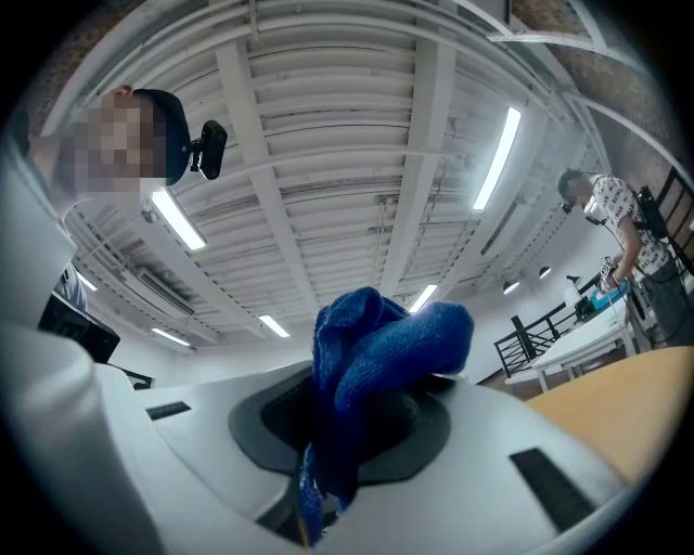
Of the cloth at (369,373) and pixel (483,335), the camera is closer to the cloth at (369,373).
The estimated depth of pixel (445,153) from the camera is 1.22 m.
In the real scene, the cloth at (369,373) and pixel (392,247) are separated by 2.55 m, point to point.
